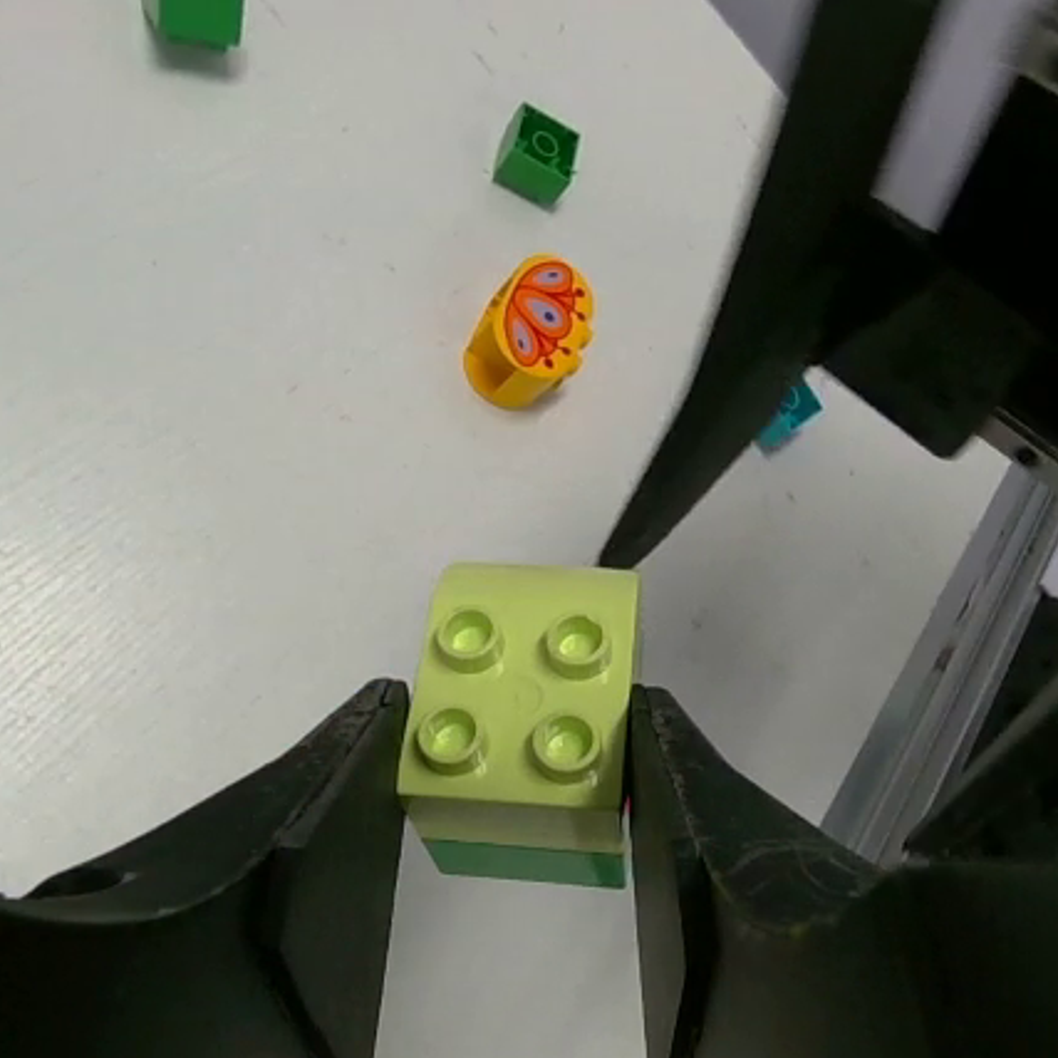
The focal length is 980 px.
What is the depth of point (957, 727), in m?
0.514
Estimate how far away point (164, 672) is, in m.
0.328
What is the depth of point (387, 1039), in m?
0.332
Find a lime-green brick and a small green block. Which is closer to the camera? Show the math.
Lime-green brick: at (514, 747), depth ≈ 13.6 cm
Small green block: at (536, 157), depth ≈ 45.2 cm
Depths: 13.6 < 45.2
Answer: lime-green brick
